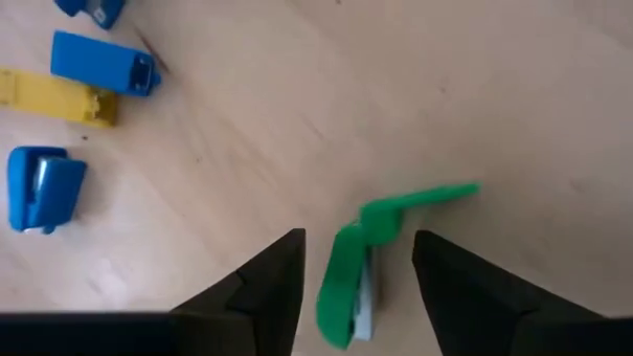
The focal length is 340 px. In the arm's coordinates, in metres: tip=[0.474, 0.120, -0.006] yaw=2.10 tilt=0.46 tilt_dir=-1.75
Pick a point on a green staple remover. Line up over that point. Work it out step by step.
Green staple remover: pixel (368, 261)
Spot straight below the gripper: (367, 247)
Error right in the picture ≈ 0.001 m
Error up in the picture ≈ -0.005 m
Picture right, in the arm's axes = (cos(yaw), sin(yaw)) = (cos(2.10), sin(2.10)) = (-0.505, 0.863)
Picture up, in the arm's axes = (-sin(yaw), cos(yaw)) = (-0.863, -0.505)
Move = error right × picture right + error up × picture up = 0.001 × (-0.505, 0.863) + (-0.005) × (-0.863, -0.505) = (0.004, 0.003) m
Target = tip + move = (0.474, 0.120) + (0.004, 0.003) = (0.478, 0.123) m
Distance to move = √(0.004² + 0.003²) = 0.005 m
Already lined up (within 0.02 m)? 0.005 < 0.02, so yes
